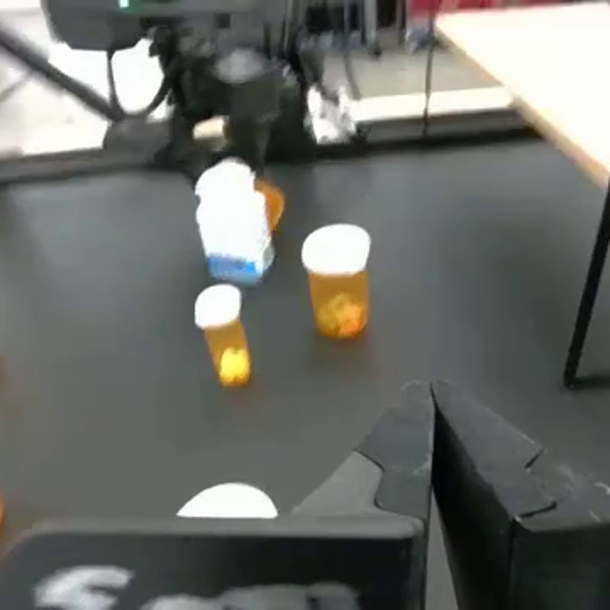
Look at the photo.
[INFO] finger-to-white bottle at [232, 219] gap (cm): 35.3
